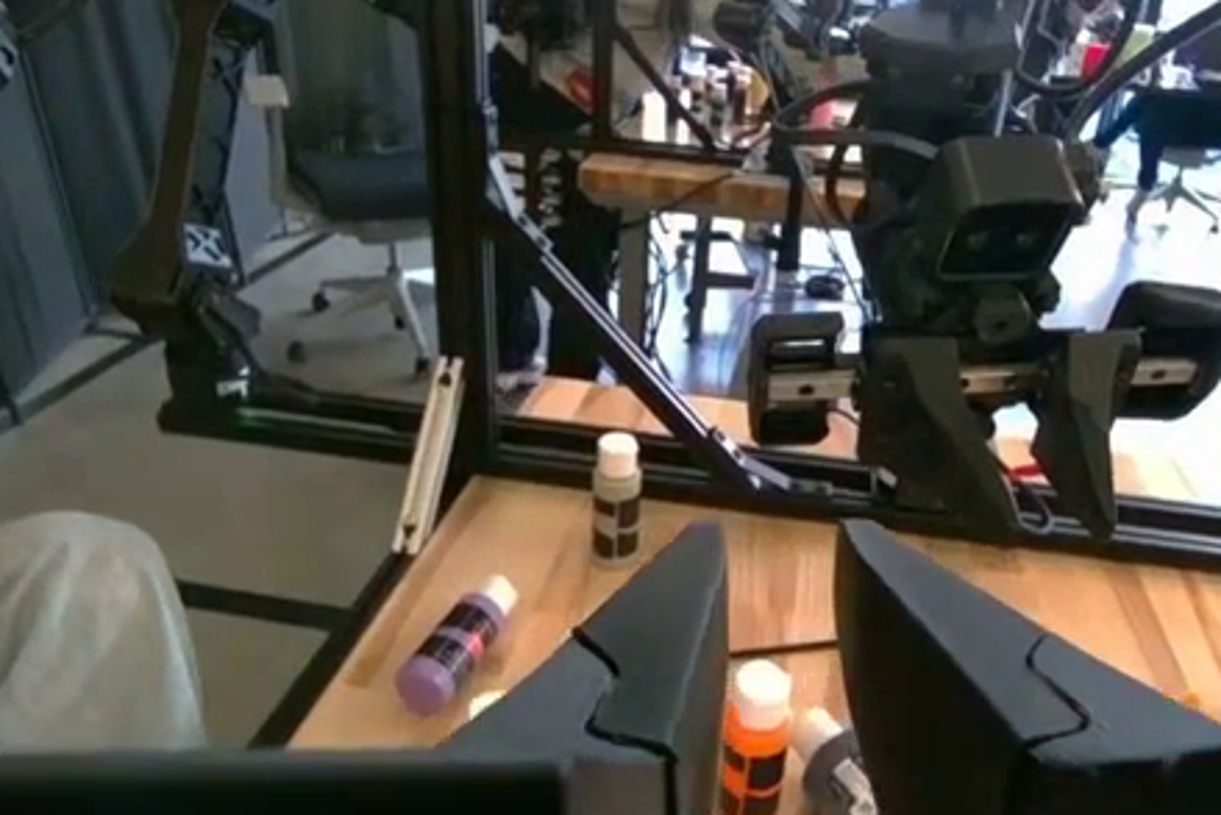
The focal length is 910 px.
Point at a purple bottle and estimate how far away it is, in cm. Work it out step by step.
Pixel: (429, 680)
Endpoints: (406, 705), (510, 588)
Size in pixels = sqrt((510 - 406)^2 + (705 - 588)^2) = 157 px
Actual size: about 9.7 cm
Distance = focal length * actual size / size in pixels = 910 * 9.7 / 157 = 56.2 cm
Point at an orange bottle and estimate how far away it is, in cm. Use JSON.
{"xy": [757, 716], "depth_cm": 43.5}
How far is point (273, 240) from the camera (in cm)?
335.0
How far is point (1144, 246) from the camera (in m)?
4.18
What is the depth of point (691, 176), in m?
1.64
